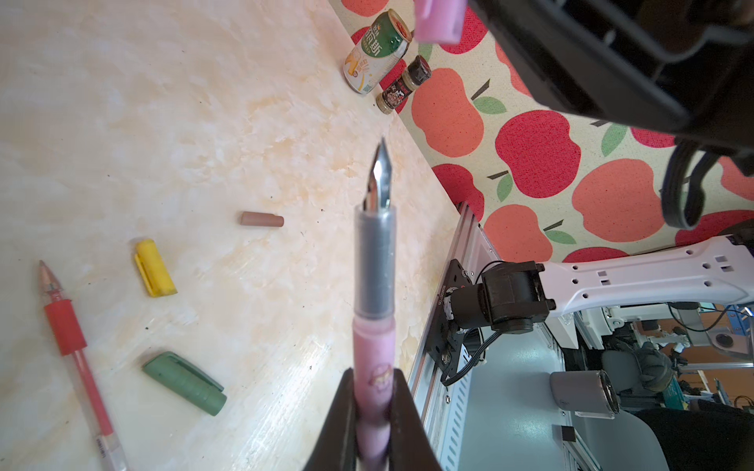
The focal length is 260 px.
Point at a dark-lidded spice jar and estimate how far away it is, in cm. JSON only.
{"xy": [417, 72], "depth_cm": 46.3}
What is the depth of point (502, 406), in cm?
47.9
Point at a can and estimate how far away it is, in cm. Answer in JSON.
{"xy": [381, 48], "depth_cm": 41.2}
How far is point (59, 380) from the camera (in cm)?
15.1
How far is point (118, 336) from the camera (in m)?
0.17
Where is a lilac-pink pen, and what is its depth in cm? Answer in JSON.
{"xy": [375, 211], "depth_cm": 5.8}
